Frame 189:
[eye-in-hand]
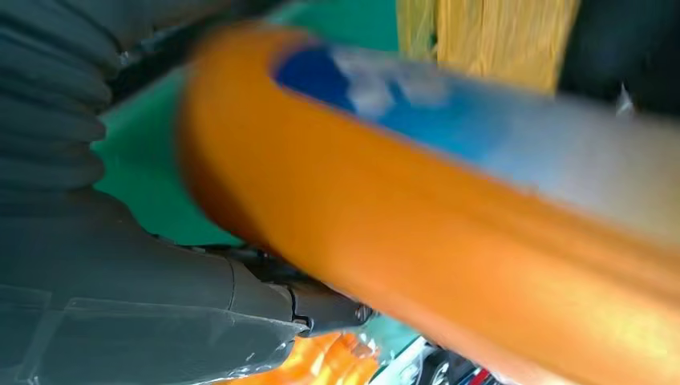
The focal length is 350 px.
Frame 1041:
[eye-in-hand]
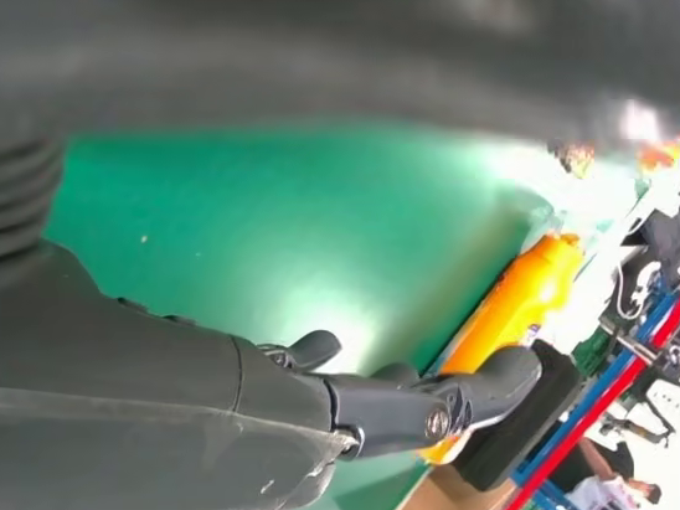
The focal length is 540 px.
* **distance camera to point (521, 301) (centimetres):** 56.2
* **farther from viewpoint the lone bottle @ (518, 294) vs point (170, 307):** lone bottle @ (518, 294)
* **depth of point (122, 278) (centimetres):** 26.6
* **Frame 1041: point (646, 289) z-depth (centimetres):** 117.0
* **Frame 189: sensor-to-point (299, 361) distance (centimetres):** 33.8
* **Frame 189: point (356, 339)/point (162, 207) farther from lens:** point (356, 339)
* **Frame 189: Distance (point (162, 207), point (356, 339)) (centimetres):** 30.7
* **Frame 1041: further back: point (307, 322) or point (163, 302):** point (307, 322)
